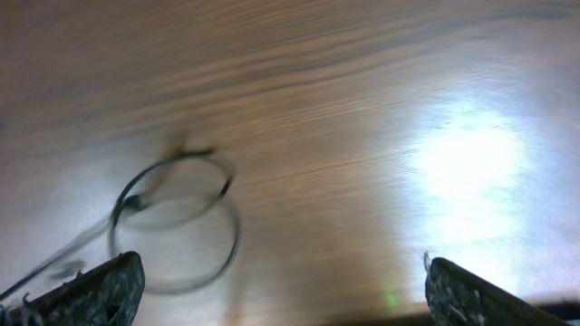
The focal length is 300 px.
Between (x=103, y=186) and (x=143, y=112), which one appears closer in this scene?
(x=143, y=112)

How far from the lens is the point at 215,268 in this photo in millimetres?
314

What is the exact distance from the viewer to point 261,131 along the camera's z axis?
227mm

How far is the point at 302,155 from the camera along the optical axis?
0.779 ft

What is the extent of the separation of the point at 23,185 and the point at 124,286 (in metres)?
0.262

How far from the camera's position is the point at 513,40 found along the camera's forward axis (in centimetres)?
18.8

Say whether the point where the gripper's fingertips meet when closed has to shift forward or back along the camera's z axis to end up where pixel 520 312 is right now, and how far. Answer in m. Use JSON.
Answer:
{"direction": "back", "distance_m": 0.035}

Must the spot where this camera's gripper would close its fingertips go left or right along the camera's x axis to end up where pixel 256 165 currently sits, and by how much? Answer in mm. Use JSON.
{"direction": "left", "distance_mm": 26}

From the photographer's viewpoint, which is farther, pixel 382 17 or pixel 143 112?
pixel 143 112

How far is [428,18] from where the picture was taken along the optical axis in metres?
0.183

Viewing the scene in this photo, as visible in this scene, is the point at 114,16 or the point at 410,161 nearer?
the point at 114,16

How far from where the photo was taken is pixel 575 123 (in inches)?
8.53

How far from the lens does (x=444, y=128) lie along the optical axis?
0.726ft

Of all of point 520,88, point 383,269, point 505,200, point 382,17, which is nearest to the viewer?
point 382,17

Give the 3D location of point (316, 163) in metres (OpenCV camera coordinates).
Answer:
(0.024, 0.001, 0.241)

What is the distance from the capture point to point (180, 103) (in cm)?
21.7

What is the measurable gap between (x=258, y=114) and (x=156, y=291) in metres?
0.257

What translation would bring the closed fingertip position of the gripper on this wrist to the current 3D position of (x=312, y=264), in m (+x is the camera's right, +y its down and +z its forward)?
(0.026, 0.072, 0.213)

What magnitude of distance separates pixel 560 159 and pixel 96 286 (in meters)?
0.313

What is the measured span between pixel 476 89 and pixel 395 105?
0.183 ft

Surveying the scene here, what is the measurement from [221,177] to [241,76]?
90 millimetres

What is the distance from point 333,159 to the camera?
0.239m

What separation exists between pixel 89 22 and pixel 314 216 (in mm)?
225

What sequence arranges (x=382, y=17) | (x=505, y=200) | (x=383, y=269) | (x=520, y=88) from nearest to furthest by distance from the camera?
(x=382, y=17) < (x=520, y=88) < (x=505, y=200) < (x=383, y=269)

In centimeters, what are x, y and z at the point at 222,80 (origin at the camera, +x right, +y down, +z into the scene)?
(-4.6, -5.8, 20.7)

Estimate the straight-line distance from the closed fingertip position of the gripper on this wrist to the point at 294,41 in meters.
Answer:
0.151

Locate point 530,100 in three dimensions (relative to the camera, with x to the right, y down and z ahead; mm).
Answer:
(174, -45, 208)
